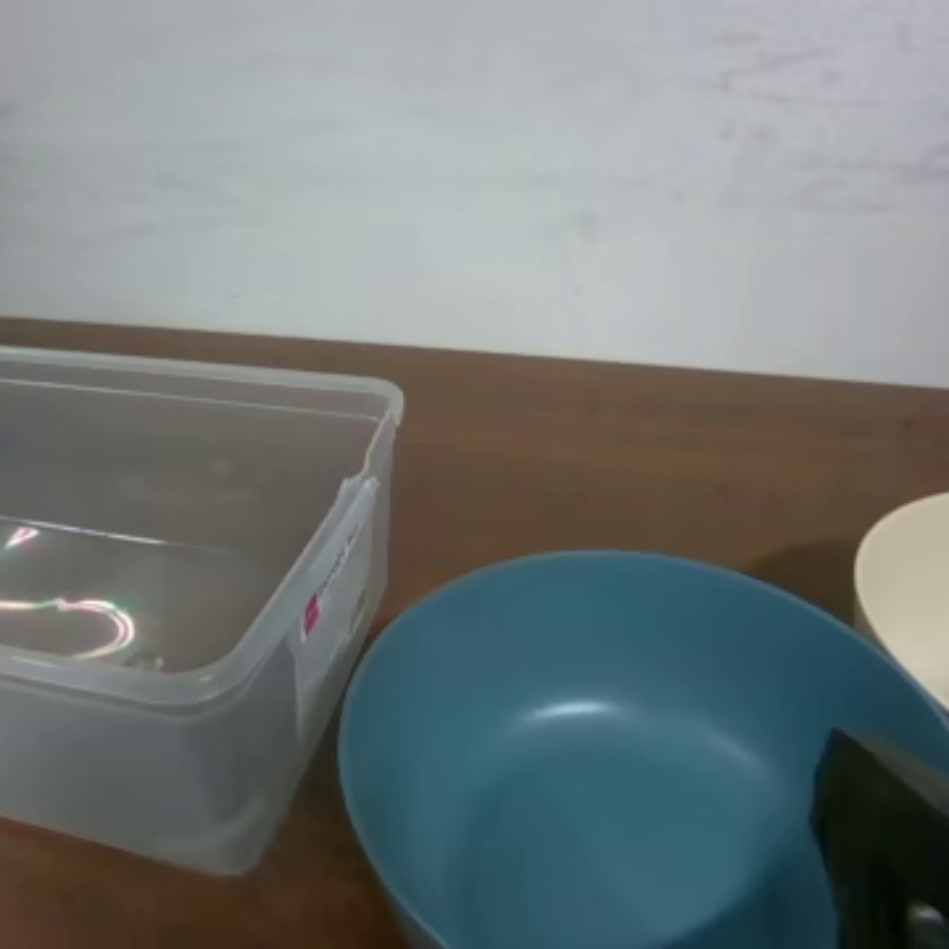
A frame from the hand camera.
which way to nudge the arm for the container seen at (54,570), left or right
=> left
In the left-right direction, how far is the blue bowl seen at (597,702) from the fingers, in centimeters? No need to be exact. Positive means right.
=> +9
